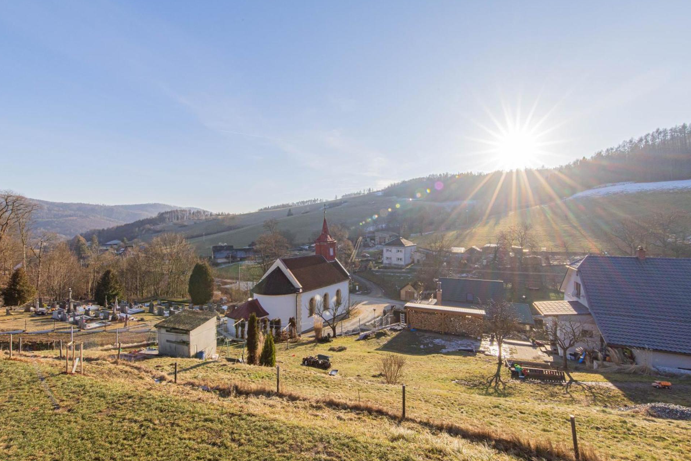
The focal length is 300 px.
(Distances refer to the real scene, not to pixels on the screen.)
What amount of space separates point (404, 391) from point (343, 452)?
7.45 feet

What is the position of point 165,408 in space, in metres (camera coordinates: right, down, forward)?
(-5.03, 4.99, 8.33)

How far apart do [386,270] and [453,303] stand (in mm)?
24648

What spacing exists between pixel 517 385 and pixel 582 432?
215 inches

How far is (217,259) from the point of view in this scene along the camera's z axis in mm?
75078

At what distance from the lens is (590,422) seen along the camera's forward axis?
897 centimetres

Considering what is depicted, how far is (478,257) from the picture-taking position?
54.9m

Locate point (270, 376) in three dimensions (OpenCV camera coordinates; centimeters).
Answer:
(-312, 607, 1230)

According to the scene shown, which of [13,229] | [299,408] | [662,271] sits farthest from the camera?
[13,229]

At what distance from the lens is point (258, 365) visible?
1486 centimetres

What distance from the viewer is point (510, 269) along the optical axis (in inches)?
1898

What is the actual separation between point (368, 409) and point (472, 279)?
31.8 m

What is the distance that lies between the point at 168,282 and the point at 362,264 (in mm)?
34457

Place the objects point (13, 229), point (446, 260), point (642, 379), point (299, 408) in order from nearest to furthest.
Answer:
point (299, 408), point (642, 379), point (13, 229), point (446, 260)

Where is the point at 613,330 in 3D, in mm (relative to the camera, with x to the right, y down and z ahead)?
(15686, 5874, 17245)

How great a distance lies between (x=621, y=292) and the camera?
19.4m

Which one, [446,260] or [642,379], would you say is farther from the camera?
[446,260]

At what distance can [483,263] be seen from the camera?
172 ft

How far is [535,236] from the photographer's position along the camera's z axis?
200ft

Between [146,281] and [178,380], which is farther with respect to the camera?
[146,281]

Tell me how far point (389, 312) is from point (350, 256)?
29068 millimetres

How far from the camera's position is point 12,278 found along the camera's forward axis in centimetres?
3047

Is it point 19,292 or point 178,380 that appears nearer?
point 178,380
